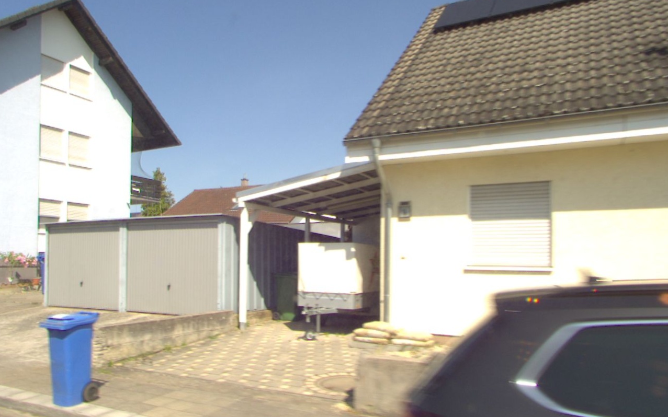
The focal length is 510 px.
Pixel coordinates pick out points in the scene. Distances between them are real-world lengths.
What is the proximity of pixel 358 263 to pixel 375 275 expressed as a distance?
0.90 meters

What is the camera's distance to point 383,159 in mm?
8253

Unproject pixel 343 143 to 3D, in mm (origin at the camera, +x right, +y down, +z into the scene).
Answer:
(130, -978, 8271)

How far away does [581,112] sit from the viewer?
7.16 meters

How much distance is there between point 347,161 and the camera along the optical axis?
8.34 meters

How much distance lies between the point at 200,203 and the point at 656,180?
35885mm

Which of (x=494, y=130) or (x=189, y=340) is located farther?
(x=189, y=340)

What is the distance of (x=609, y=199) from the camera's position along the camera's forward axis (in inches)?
294

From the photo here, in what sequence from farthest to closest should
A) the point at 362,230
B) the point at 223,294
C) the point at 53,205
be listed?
the point at 53,205, the point at 362,230, the point at 223,294

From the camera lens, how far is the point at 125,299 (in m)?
11.1

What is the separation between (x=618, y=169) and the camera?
293 inches

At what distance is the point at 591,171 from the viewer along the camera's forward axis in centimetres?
759

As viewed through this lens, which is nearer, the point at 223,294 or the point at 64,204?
the point at 223,294

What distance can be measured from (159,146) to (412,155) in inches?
805

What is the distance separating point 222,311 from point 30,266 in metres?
12.9

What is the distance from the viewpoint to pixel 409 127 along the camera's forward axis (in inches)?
321

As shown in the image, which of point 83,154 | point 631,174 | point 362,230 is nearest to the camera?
point 631,174

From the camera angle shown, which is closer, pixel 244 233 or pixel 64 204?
pixel 244 233

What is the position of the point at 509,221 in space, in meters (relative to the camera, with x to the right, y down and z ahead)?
(2.60, 0.20, 8.02)

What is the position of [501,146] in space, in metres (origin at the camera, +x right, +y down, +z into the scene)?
(2.31, -0.82, 7.54)

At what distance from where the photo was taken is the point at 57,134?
1987 centimetres

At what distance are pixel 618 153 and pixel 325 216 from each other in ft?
24.3

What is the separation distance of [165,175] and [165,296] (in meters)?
53.9
